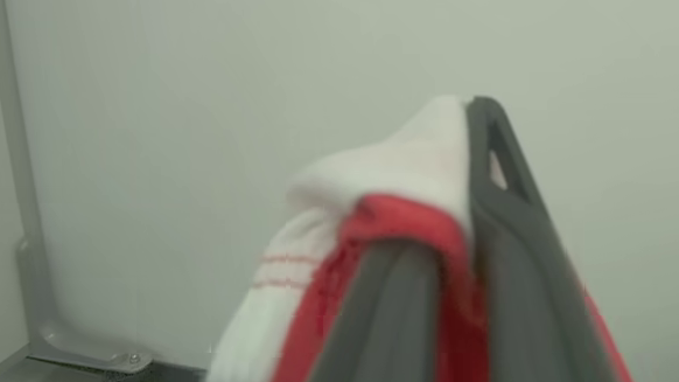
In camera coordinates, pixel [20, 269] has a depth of 107.1 cm.
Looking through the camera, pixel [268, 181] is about 87.3 cm away.
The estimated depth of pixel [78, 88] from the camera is 95.8 cm.
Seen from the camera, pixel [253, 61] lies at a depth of 82.1 cm.
